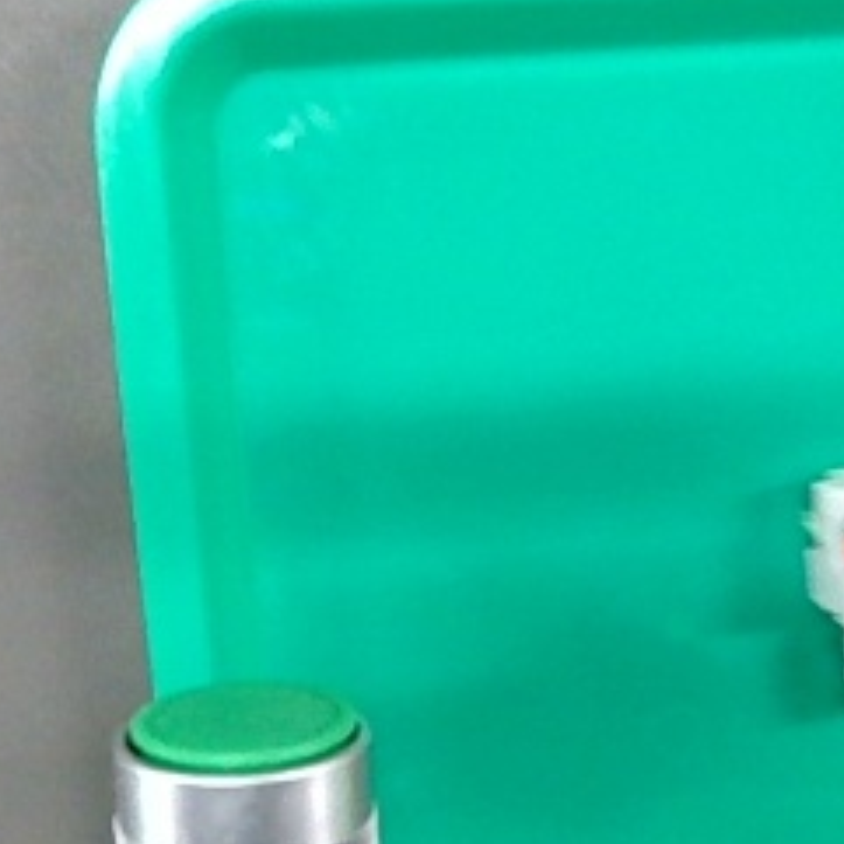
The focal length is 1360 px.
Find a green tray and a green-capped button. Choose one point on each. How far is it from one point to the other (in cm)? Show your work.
Green tray: pixel (534, 243), depth ~ 32.2 cm
Green-capped button: pixel (232, 726), depth ~ 15.0 cm
Gap in the image plane ~ 11.0 cm
Depth gap = 32.2 - 15.0 = 17.2 cm
Distance = sqrt(gap in the image plane**2 + depth gap**2) = sqrt(11.0**2 + 17.2**2) = 20.4 cm
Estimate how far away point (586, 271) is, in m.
0.32
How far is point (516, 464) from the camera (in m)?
0.34
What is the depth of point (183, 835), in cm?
14.0
